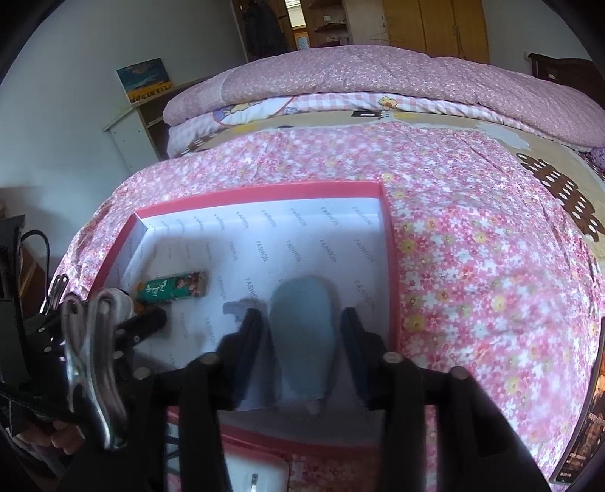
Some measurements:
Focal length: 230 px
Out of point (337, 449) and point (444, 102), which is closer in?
point (337, 449)
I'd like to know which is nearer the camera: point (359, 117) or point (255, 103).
point (359, 117)
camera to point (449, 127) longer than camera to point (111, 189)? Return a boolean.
False
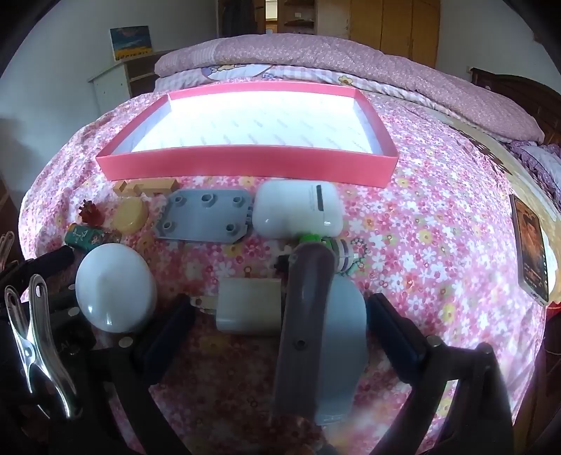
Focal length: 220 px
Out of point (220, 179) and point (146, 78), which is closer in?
point (220, 179)
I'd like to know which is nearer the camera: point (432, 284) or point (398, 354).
point (398, 354)
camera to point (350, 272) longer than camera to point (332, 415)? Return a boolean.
True
